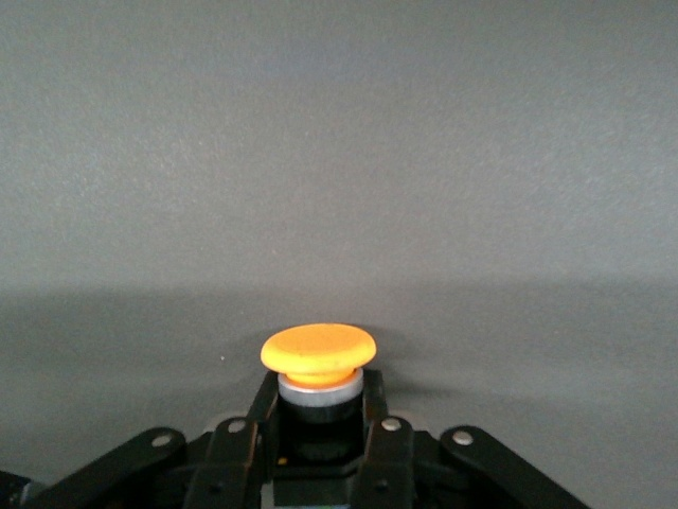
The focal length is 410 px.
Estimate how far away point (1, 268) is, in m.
0.17
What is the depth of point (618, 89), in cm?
15.4
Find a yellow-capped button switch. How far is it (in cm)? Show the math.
Pixel: (319, 355)
Endpoints: (261, 356), (373, 356)
Apparent size = 373 - 261 = 112 px
Real size ≈ 3.9 cm
Distance = focal length * real size / apparent size = 410 * 3.9 / 112 = 14.3 cm
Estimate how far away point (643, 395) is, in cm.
16.1
